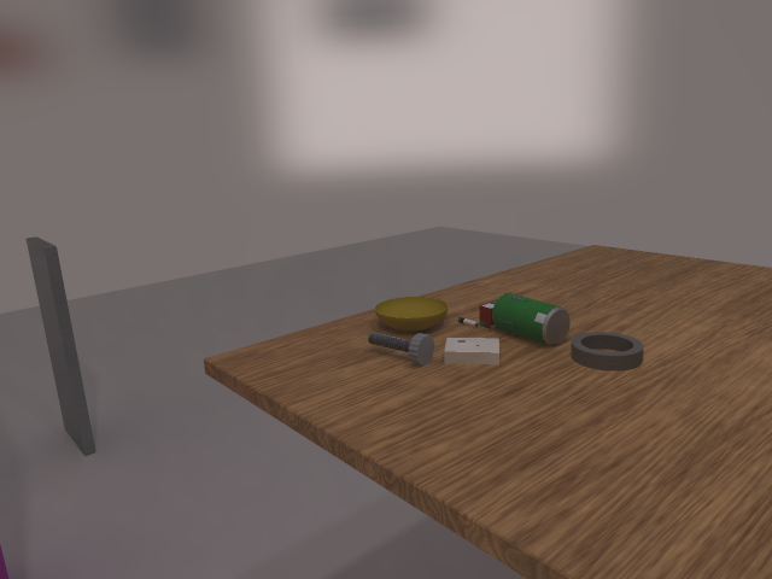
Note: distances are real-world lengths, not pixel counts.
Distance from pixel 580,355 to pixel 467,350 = 6.6 inches
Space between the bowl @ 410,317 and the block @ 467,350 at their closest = 2.9 inches
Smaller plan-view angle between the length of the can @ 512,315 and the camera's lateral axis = 55 deg
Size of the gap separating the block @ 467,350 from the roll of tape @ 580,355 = 4.3 inches
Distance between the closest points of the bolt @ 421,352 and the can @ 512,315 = 6.1 inches
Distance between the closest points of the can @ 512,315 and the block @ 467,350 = 2.0 inches
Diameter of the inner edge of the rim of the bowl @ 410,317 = 5.3 inches
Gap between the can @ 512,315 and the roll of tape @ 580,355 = 1.1 inches
